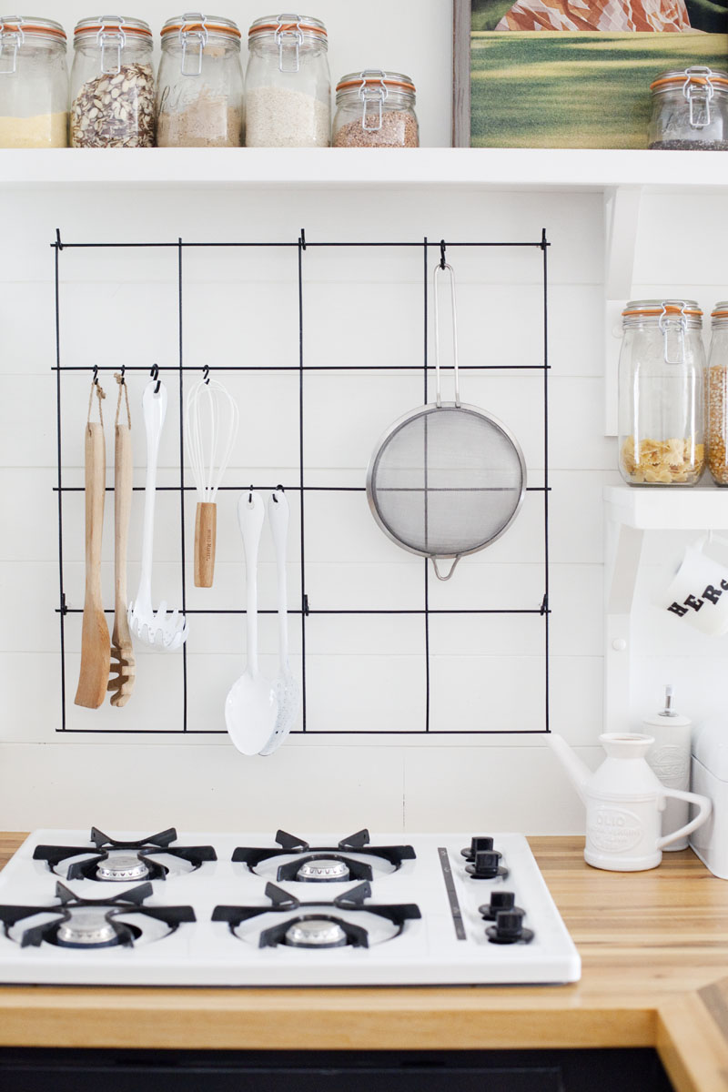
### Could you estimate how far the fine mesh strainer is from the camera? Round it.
Close to 1.7 m.

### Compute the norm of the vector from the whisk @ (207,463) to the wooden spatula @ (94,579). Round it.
Just about 0.2 m.

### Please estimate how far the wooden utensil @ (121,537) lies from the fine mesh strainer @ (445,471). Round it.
About 0.4 m, straight-line.

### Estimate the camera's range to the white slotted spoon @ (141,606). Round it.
That's 1.7 m.

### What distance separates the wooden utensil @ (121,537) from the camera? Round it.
The depth is 1.7 m.

